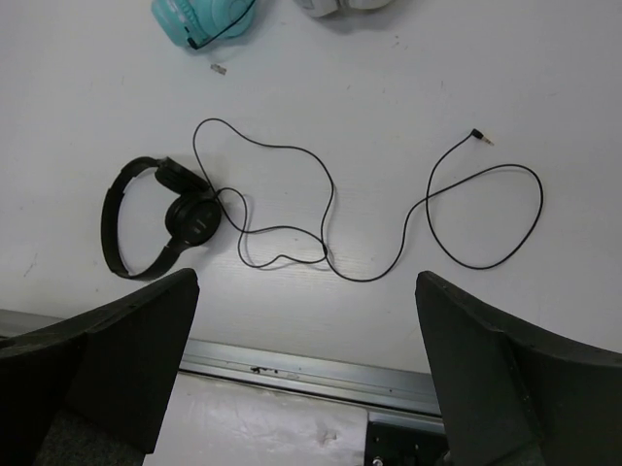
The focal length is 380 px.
Camera distance of the point at (392, 258)?
A: 21.5 cm
B: 43.8 cm
C: 30.7 cm
D: 15.1 cm
Answer:
B
Estimate the distance that separates the point at (459, 184) and the point at (60, 206).
A: 82.7 cm
B: 58.3 cm
C: 117.4 cm
Answer:
B
Which object, the point at (4, 144) or the point at (459, 184), has more distance to the camera?
A: the point at (459, 184)
B: the point at (4, 144)
Answer:
B
Is the camera closer to the point at (69, 342) than to the point at (466, 431)?
A: Yes
B: No
Answer:
A
Need depth of the point at (443, 388) from the camera.
A: 11.7 cm
B: 6.4 cm
Answer:
A
